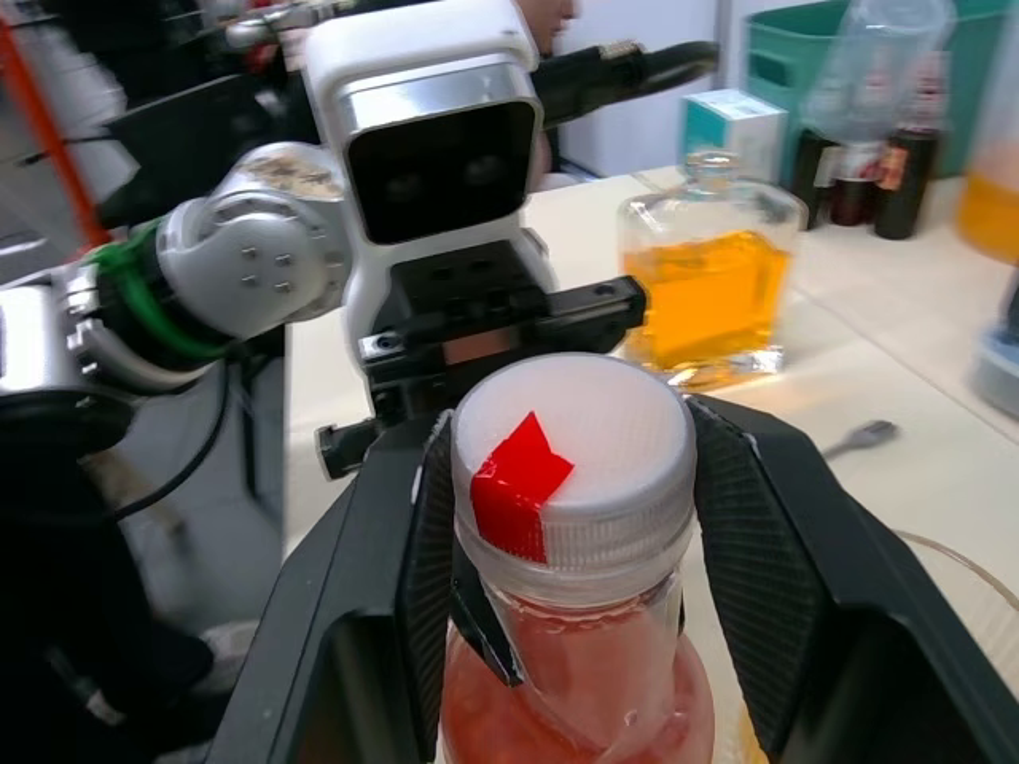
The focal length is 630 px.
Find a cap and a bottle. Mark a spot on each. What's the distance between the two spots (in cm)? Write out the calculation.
Cap: pixel (575, 452), depth ≈ 8.5 cm
Bottle: pixel (706, 245), depth ≈ 34.9 cm
Offset in the image plane ≈ 13.0 cm
Depth offset = 34.9 − 8.5 = 26.4 cm
Straight-line distance = √(offset in the image plane² + depth offset²) = √(13.0² + 26.4²) = 29.4 cm
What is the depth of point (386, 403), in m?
0.150
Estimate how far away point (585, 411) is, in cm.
9.2
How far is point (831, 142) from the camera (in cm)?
51.3
